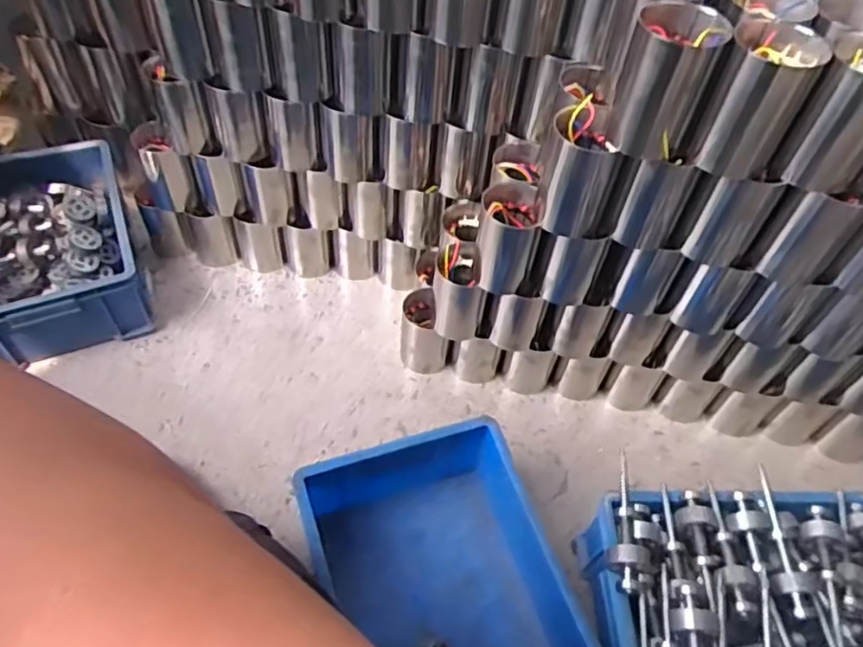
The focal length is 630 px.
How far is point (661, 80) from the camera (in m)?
0.65
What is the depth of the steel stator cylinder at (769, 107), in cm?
68.1
